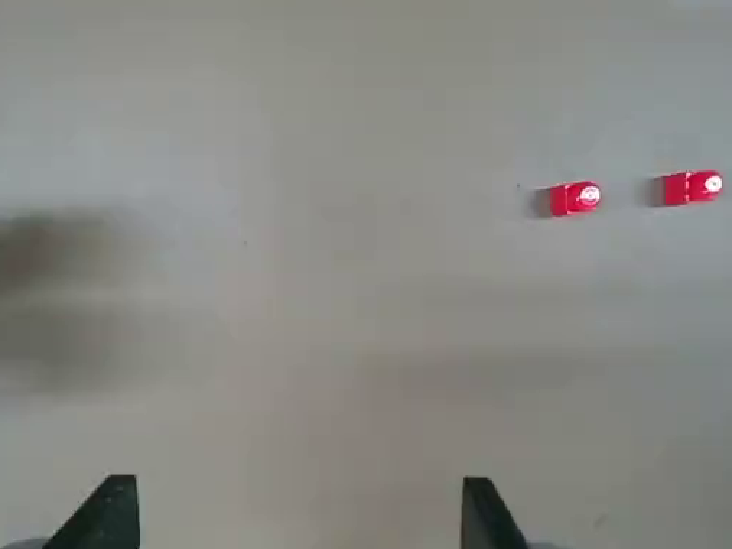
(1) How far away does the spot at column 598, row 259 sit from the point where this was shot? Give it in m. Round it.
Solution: 0.63m.
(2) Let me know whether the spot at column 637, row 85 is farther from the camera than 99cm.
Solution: No.
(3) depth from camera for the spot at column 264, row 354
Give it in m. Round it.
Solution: 0.61m.
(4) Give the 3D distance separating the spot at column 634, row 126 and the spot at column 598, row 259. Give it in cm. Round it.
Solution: 15cm.
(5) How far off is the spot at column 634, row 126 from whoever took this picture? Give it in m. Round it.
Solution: 0.63m.
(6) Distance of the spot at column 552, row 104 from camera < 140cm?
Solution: Yes.
